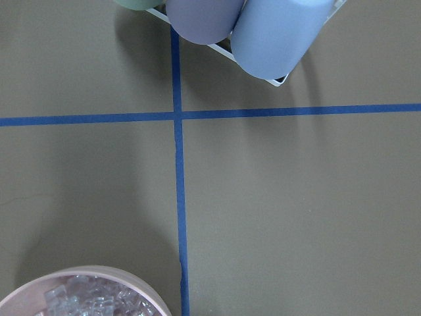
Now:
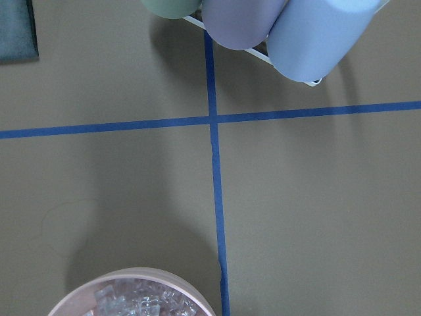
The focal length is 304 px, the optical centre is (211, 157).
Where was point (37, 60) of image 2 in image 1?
out of view
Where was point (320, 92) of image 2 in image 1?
[284, 92]
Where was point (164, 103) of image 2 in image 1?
[128, 97]
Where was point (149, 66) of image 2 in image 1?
[113, 59]
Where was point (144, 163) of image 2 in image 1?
[104, 158]
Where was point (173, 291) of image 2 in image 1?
[130, 291]
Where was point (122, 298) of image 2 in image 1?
[74, 299]
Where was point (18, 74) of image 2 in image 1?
out of view
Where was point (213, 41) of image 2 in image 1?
[178, 36]
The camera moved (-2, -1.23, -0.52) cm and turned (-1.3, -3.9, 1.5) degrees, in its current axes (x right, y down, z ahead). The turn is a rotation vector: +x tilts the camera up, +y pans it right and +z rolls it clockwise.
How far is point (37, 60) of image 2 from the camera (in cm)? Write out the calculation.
Same point in image 1: out of view, so can't triangulate
Depth by eye ≈ 38.5 cm
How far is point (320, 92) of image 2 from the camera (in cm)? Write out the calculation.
Same point in image 1: (284, 92)
Lens distortion: small
Corrected for the turn = (284, 92) rotated by (1.3, 3.9, -1.5) degrees = (305, 81)
Disparity in x = 305 - 320 = -15 px
Pixels from centre = 305 - 211 = 94 px
Depth = (focal length · move right - pixels from centre · move ahead) / disparity = (304 · (-2) - 94 · (-0.52)) / (-15) = (-608 - (-48.88)) / (-15) = -559.12 / (-15) = 37.3 cm
